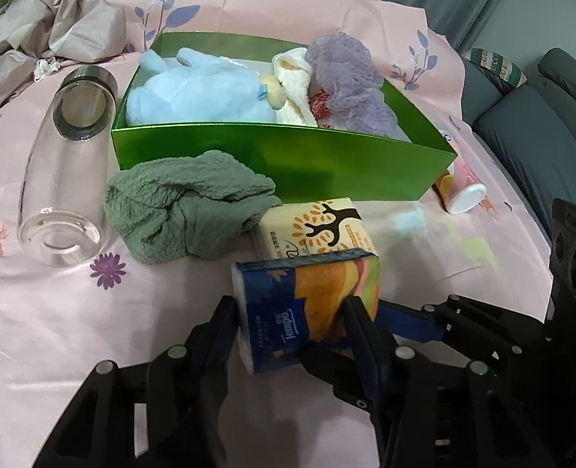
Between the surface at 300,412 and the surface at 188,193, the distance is 13.2 cm.
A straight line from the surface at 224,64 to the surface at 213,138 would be 5.8 cm long.
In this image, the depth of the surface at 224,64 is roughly 13.4 cm.
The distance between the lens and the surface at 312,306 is 11.0 cm.
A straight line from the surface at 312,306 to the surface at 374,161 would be 12.0 cm long.
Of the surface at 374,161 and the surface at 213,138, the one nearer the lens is the surface at 213,138.
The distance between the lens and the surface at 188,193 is 13.2 cm.
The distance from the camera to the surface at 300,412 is 11.3 cm.
